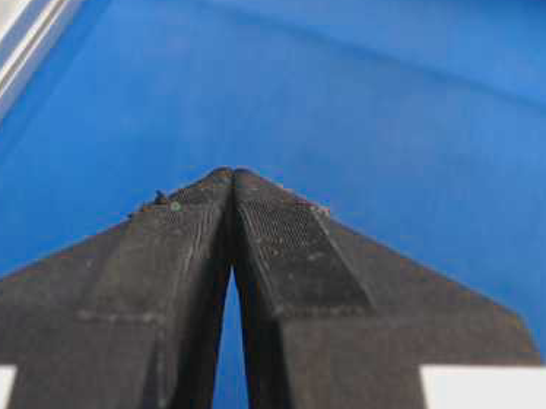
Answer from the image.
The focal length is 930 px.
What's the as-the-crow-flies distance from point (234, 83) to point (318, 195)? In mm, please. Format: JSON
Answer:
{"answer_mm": 47}
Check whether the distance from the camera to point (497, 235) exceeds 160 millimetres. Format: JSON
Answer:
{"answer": true}
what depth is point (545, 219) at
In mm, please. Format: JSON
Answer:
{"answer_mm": 268}
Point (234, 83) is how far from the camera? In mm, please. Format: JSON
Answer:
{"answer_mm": 286}
